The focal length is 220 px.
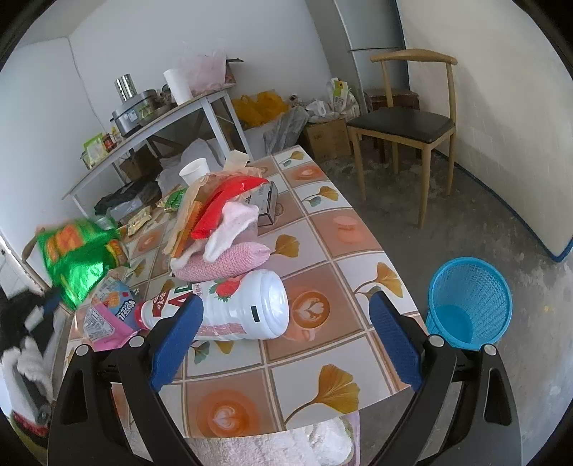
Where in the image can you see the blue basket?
(469, 305)

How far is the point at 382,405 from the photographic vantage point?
1.432 feet

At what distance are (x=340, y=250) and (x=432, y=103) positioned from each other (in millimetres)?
1495

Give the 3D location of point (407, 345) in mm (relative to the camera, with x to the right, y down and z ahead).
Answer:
(47, 41, 67)

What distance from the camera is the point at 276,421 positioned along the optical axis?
0.14 meters

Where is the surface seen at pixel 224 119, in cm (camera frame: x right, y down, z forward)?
(-43.1, -84.6, 138.8)

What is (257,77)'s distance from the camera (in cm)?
170.6

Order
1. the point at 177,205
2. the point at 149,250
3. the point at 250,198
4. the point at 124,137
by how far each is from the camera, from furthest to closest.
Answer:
the point at 124,137 → the point at 177,205 → the point at 149,250 → the point at 250,198

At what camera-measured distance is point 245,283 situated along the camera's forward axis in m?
0.18

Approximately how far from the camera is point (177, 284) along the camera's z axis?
0.31 meters

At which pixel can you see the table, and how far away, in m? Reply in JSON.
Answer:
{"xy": [322, 229], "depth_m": 0.305}

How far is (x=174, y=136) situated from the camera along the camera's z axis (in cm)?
176.6

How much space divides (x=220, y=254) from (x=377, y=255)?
0.617 feet

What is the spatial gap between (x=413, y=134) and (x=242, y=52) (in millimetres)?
1859

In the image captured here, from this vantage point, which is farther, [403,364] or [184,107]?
[184,107]

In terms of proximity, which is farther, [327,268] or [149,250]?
[149,250]

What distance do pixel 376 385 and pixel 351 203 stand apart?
1.04 meters

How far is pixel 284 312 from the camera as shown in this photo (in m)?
0.20

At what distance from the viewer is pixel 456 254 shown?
0.68m
